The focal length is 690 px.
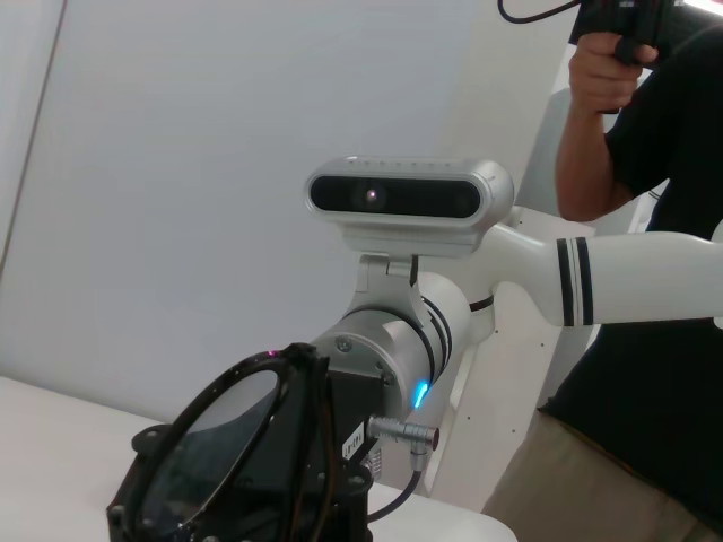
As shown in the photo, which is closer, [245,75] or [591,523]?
[245,75]

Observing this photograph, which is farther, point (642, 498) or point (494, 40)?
point (494, 40)

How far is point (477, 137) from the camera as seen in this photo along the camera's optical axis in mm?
1316

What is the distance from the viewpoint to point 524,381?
1686 mm

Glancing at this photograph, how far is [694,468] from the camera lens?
74.0 cm

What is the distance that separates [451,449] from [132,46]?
131.3 cm

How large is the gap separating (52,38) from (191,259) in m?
0.250

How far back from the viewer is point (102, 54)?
2.225 ft

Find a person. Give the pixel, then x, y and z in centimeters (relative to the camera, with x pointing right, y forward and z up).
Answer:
(667, 390), at (34.1, 75.6, -12.6)

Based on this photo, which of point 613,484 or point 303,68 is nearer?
point 303,68

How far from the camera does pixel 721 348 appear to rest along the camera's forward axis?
0.708 m

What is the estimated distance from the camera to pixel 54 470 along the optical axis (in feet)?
1.900

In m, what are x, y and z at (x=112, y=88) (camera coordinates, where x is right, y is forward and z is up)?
(-0.238, 0.683, 0.183)

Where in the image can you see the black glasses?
[220, 446]

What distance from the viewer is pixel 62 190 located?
27.60 inches

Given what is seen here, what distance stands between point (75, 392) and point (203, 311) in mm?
164

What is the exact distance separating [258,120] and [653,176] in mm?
450

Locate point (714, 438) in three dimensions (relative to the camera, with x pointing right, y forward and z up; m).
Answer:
(0.375, 0.723, -0.172)

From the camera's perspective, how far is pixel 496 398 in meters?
1.694
